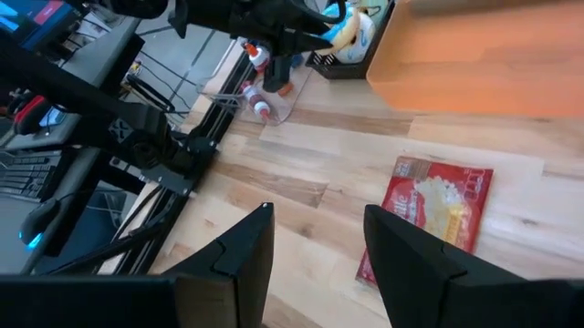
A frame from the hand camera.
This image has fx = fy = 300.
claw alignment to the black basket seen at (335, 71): Right: 6.0 cm, up: 2.9 cm
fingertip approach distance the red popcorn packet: 20.7 cm
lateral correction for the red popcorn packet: Right: 15.2 cm
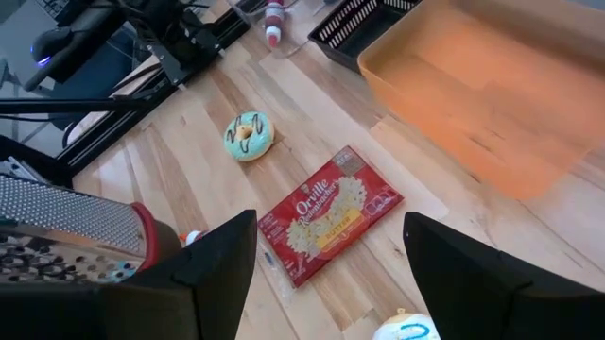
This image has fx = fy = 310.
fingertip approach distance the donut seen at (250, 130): 37.2 cm
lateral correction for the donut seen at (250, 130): Left: 9.1 cm
